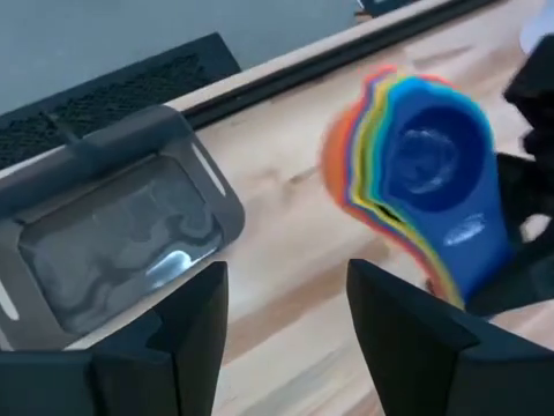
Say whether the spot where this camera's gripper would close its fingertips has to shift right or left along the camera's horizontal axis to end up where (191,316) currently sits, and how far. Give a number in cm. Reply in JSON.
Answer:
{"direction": "left", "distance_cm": 1.9}

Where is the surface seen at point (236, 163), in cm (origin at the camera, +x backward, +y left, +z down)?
(-40.3, 4.5, -4.8)

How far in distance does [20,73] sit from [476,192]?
4.497 feet

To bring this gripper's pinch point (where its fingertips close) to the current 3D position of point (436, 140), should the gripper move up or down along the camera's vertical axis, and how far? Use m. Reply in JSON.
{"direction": "up", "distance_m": 0.052}

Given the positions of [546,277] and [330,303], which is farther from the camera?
[330,303]

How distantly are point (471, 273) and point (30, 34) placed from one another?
145.5cm

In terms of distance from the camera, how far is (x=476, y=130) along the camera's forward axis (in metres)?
0.18

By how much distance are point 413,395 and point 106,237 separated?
0.34 meters

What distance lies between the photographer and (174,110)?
390mm

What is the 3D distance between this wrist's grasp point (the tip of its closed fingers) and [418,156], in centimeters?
10.6

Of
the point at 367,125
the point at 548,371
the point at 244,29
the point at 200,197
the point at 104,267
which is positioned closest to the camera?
the point at 548,371

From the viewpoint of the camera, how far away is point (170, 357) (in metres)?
0.06

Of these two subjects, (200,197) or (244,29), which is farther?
(244,29)

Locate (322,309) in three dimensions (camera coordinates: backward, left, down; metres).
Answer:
(-0.381, -0.045, 0.102)

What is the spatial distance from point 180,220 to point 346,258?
0.585 ft

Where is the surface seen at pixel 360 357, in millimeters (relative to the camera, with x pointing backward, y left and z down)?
(-377, -83, 149)

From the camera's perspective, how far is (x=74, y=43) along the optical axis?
118.5 cm

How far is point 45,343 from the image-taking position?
1.043ft

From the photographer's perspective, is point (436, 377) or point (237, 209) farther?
point (237, 209)

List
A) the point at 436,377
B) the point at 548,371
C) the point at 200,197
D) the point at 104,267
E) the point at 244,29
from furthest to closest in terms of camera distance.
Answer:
1. the point at 244,29
2. the point at 200,197
3. the point at 104,267
4. the point at 436,377
5. the point at 548,371

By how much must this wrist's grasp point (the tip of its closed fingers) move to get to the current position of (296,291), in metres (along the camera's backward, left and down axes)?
(-0.270, -0.016, 0.064)

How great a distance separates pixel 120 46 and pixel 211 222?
1.10 m

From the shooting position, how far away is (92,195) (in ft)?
1.18

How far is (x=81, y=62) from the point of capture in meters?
1.17

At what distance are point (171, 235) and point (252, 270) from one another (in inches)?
3.47

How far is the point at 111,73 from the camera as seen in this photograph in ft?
2.33

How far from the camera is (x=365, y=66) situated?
0.48 metres
